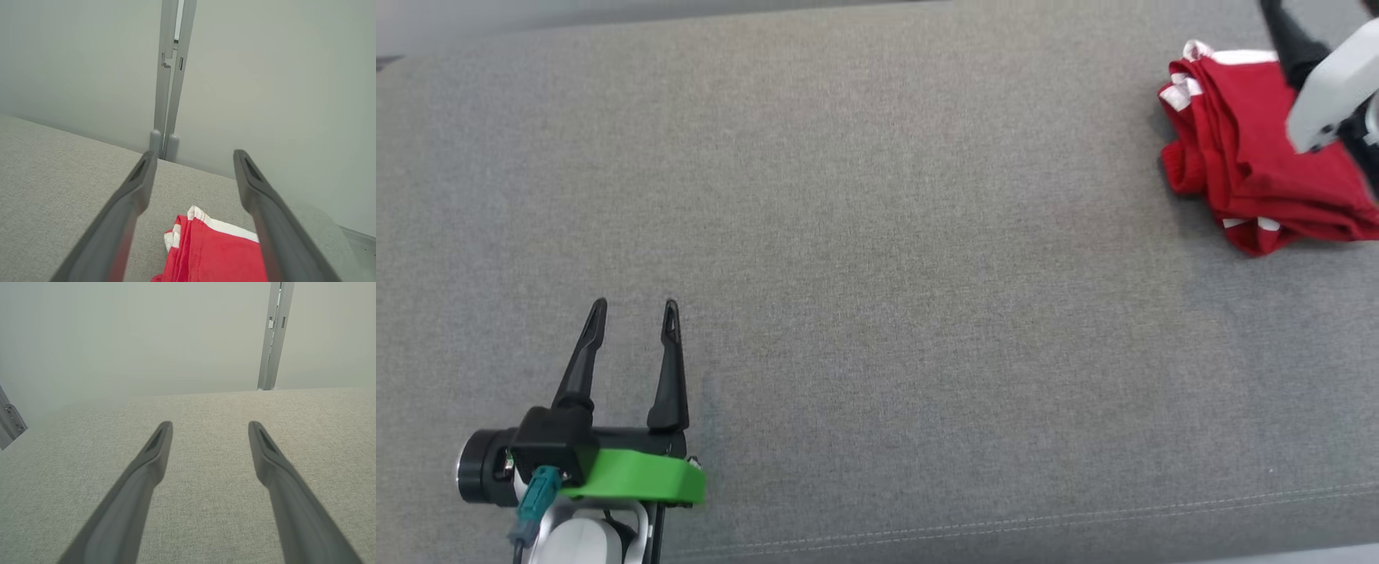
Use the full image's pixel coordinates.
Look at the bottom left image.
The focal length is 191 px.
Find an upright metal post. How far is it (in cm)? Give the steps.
Location: (274, 337)
Edge pixels: (264, 334), (284, 336)
Size in pixels = √((284 - 264)² + (336 - 334)²) = 20 px
Real size ≈ 7.2 cm
Depth = focal length × real size / size in pixels = 191 × 7.2 / 20 = 68.8 cm
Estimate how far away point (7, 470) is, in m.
0.262
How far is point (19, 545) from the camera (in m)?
0.173
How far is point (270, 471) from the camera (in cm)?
8.0
